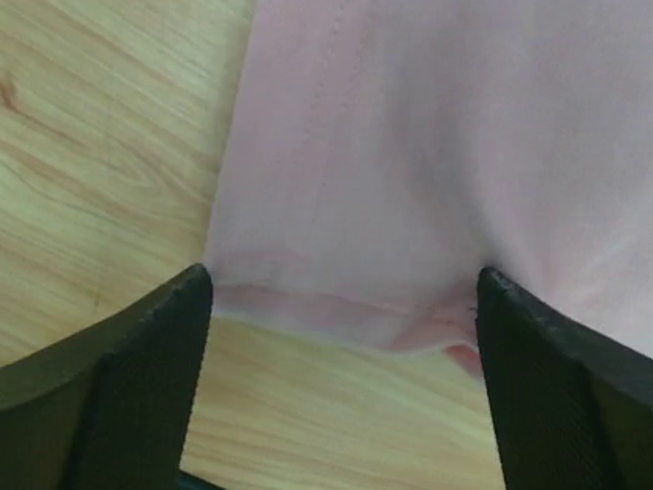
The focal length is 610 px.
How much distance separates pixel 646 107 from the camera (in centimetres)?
13.2

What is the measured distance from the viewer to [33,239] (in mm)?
161

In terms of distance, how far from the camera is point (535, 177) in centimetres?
14.1

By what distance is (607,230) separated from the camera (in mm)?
145

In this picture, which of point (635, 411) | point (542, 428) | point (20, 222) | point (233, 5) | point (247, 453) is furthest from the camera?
point (247, 453)

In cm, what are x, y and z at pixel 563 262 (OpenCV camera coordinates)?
(5.9, 0.4, 15.0)

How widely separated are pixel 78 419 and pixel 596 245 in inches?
4.76

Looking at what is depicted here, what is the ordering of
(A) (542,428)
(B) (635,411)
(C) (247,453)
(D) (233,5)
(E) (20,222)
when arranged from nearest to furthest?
1. (B) (635,411)
2. (A) (542,428)
3. (D) (233,5)
4. (E) (20,222)
5. (C) (247,453)

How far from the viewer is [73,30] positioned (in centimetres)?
13.8

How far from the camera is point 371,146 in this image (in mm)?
142

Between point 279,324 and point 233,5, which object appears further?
point 279,324

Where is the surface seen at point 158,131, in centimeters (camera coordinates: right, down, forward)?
(-4.0, -2.8, 14.6)

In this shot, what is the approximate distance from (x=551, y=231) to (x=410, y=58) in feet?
0.180

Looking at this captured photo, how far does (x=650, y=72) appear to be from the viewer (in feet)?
0.423

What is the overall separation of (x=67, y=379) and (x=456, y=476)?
0.131 m

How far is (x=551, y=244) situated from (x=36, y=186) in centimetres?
13.0

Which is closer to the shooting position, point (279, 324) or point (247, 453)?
point (279, 324)

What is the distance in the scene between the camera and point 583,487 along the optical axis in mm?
85

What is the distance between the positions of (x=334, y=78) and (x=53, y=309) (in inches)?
3.94

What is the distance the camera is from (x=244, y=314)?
0.531ft

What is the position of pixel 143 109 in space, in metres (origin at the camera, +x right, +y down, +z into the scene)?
(-0.044, -0.032, 0.144)

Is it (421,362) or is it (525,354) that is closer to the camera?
(525,354)

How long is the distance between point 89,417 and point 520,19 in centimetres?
11.2
